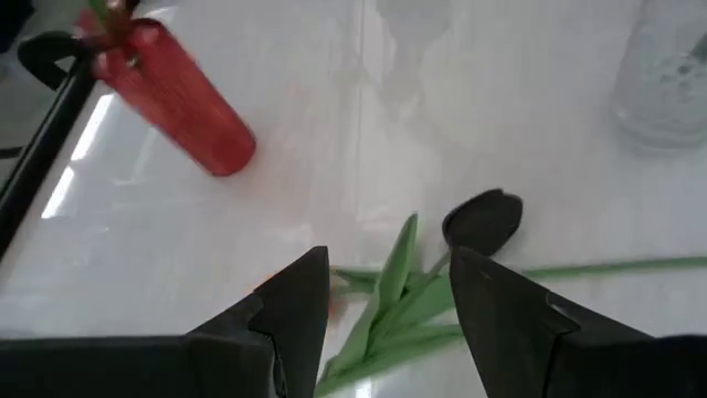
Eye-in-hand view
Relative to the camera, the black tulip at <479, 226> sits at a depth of 196 millimeters.
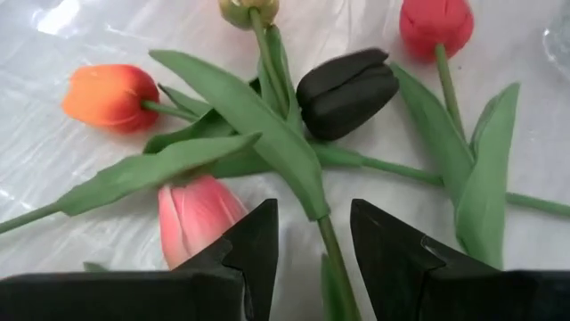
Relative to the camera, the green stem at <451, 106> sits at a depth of 134 millimeters.
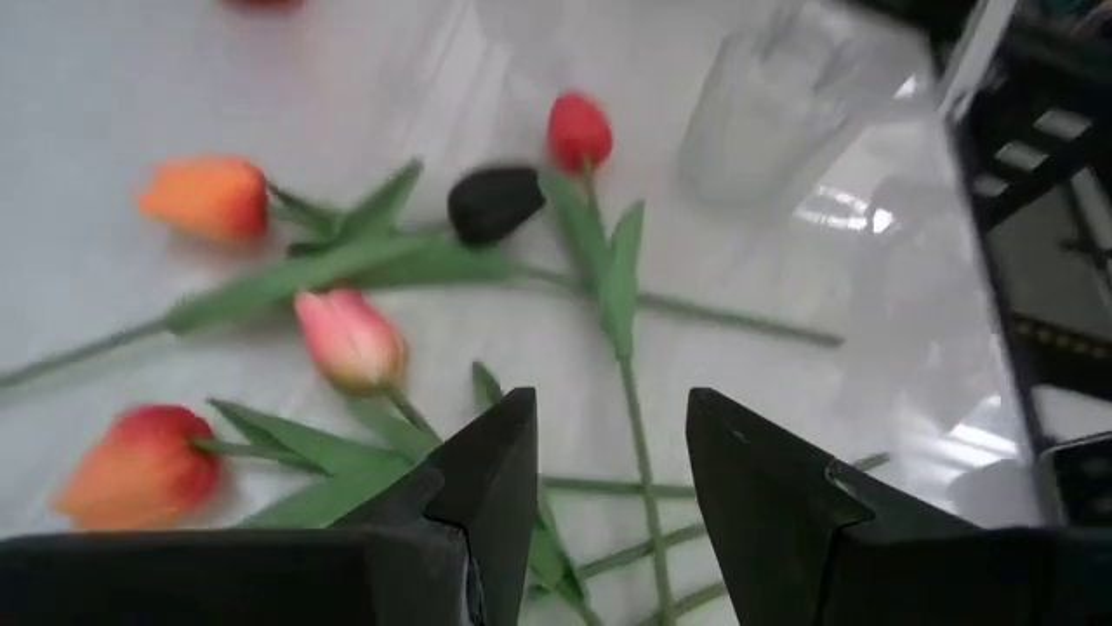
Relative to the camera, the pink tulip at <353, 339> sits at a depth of 201 millimeters.
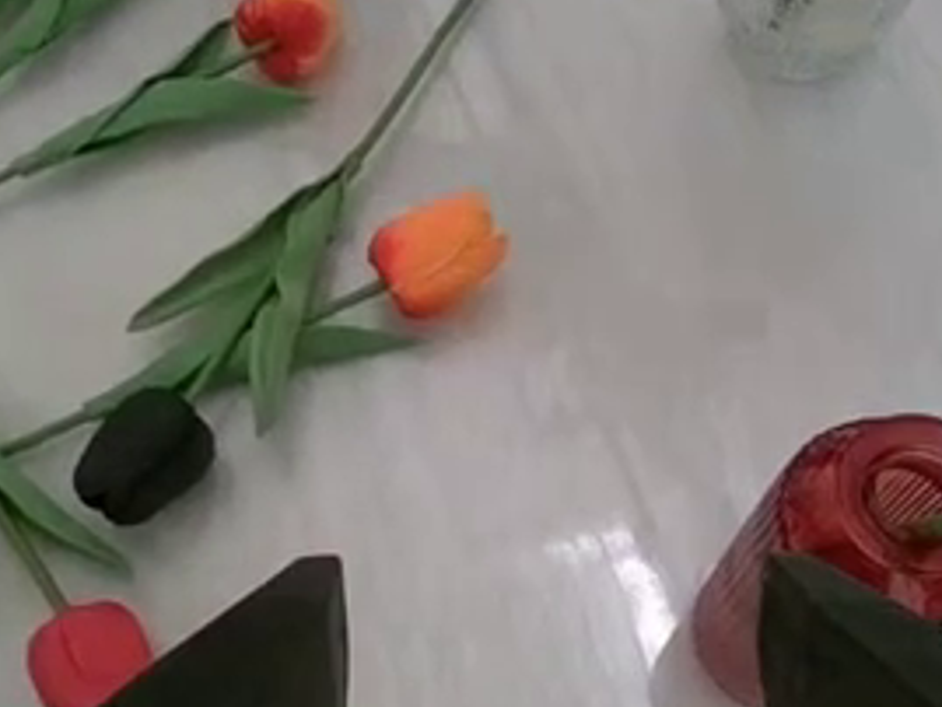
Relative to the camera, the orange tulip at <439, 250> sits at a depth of 374 millimeters.
